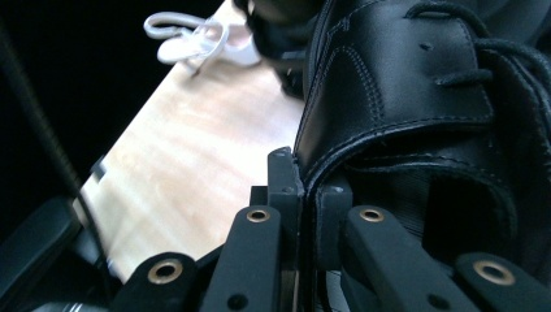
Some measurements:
How far away does pixel (259, 219) sit from the point where this was shot in centimeters?
Answer: 7.6 cm
How far away does pixel (218, 47) sit from the point where this was shot in centimeters?
Answer: 41.9 cm
How far away does pixel (386, 37) sit from the point where this was shot in centimeters?
Answer: 10.2 cm
How far away does pixel (422, 68) sit from the point where this was shot in centimeters?
Answer: 9.1 cm
